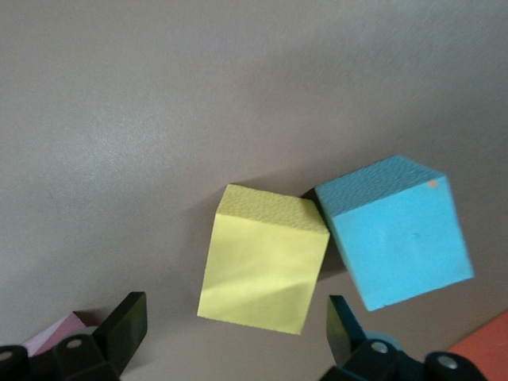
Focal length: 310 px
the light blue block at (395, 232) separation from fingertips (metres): 0.092
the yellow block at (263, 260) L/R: right
